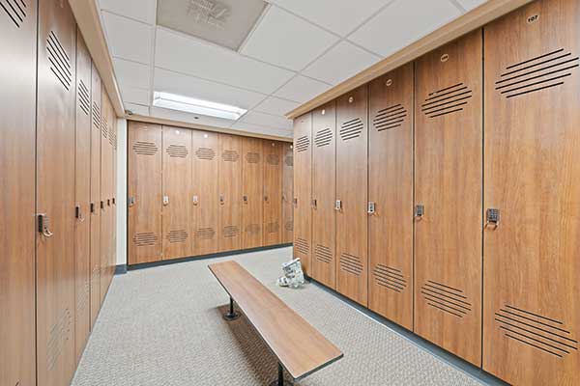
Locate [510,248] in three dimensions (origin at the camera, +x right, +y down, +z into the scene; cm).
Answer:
(160, 40, 173)

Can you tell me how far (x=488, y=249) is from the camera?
185cm

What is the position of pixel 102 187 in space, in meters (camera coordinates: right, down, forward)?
(-2.26, -0.06, 2.89)

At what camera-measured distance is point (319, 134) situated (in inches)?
144

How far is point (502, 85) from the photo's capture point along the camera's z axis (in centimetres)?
178

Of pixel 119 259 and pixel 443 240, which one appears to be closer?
pixel 443 240

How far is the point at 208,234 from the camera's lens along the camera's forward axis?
5.16 metres

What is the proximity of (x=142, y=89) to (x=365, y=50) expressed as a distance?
2774 millimetres

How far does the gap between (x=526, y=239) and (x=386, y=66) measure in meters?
1.93

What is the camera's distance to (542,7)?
5.22 ft

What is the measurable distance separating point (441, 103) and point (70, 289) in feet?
10.9

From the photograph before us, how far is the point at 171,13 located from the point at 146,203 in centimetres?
359

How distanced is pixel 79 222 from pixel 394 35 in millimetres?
3008

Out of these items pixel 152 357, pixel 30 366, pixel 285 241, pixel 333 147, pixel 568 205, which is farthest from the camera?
pixel 285 241

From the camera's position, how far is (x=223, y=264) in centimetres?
328

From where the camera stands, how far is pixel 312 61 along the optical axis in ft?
8.03

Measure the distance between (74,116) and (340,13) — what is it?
2139 millimetres

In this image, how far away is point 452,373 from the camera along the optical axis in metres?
1.95

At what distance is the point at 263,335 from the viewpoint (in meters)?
1.71

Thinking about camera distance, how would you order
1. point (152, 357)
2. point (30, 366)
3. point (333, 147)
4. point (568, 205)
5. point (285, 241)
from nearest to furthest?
point (30, 366)
point (568, 205)
point (152, 357)
point (333, 147)
point (285, 241)

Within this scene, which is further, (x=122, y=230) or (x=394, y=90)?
(x=122, y=230)

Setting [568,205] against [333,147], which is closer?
[568,205]

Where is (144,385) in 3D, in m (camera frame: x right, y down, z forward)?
(-1.11, 1.47, 1.82)
